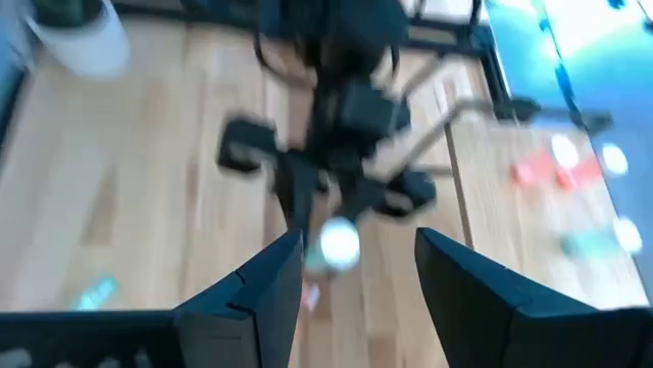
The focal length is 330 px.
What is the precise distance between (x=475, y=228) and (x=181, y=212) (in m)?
0.352

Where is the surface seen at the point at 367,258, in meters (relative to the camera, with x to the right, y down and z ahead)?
(0.047, 0.100, 0.451)

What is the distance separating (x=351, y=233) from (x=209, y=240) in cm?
27.4

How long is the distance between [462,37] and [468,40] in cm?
1.3

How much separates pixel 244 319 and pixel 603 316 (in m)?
0.051

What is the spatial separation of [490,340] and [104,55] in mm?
541

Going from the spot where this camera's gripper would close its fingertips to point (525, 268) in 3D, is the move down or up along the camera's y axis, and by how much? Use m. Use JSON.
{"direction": "down", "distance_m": 0.066}

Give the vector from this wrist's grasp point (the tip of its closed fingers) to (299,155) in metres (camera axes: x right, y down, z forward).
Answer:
(-0.036, -0.041, 0.146)

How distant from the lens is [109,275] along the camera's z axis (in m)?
0.380

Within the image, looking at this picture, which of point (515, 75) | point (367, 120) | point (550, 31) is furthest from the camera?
point (550, 31)

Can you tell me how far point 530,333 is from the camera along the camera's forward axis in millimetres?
54

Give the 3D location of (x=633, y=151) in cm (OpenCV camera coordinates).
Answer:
(57.3, -6.2, 62.6)

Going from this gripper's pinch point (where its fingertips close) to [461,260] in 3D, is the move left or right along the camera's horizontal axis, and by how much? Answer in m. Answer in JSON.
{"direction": "right", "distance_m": 0.021}

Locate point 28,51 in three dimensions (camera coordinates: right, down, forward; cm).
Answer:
(-41.0, -17.8, 44.0)

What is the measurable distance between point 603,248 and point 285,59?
0.498m

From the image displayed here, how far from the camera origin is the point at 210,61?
1.671ft

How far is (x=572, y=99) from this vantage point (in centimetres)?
64.1

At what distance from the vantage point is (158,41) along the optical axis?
502 mm

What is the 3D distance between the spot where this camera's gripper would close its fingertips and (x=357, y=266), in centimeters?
34.8

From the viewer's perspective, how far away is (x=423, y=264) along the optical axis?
3.82 inches

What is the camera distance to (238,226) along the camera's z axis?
1.415 ft

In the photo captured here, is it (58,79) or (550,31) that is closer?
(58,79)

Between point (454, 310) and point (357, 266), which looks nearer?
point (454, 310)

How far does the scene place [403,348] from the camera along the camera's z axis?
41.8 cm

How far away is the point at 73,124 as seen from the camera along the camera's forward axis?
1.418 feet

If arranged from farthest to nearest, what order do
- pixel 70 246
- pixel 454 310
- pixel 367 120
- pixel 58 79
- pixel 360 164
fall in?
pixel 58 79 → pixel 70 246 → pixel 360 164 → pixel 367 120 → pixel 454 310

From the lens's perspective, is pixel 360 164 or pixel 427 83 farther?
pixel 427 83
